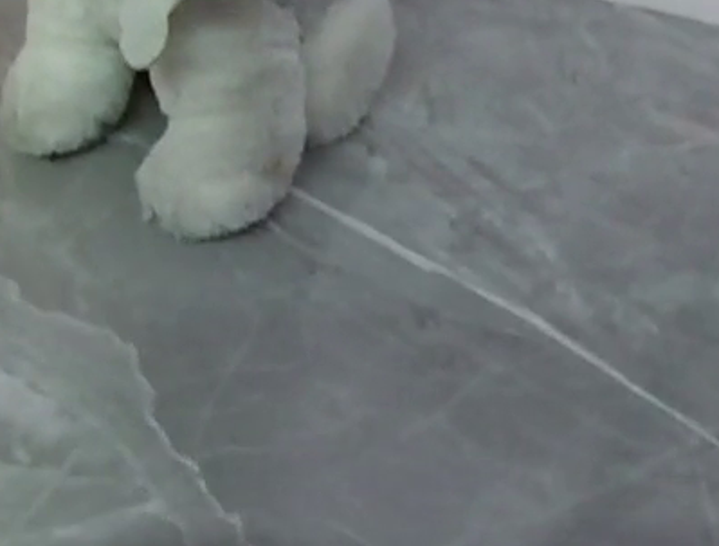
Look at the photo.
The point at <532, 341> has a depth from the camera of 227 mm.
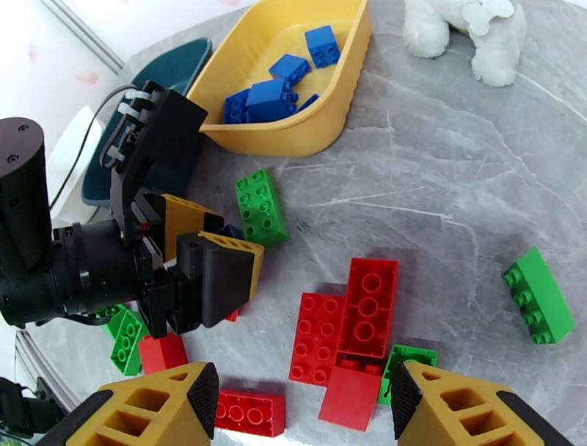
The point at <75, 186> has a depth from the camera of 334 mm.
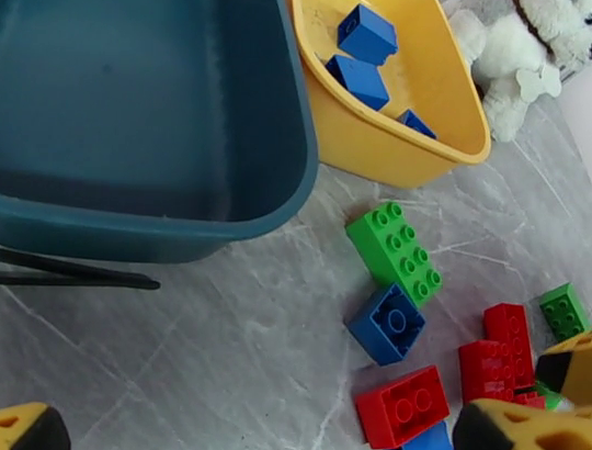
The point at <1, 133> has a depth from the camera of 181 mm.
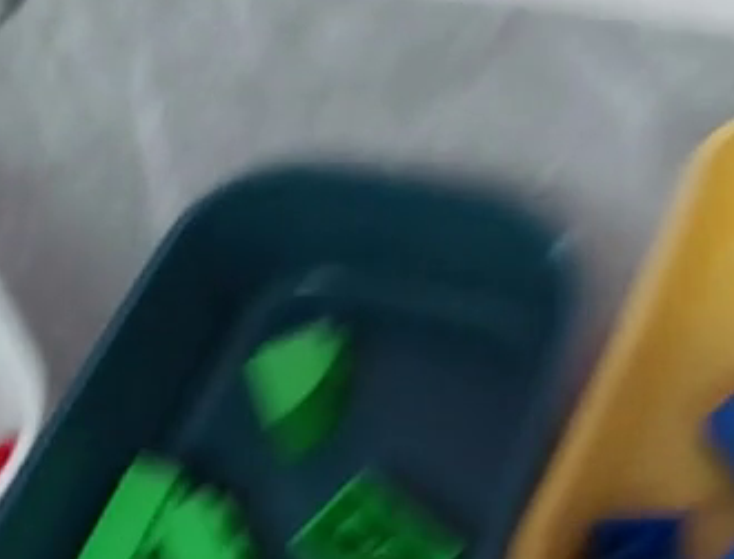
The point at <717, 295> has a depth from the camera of 367 mm.
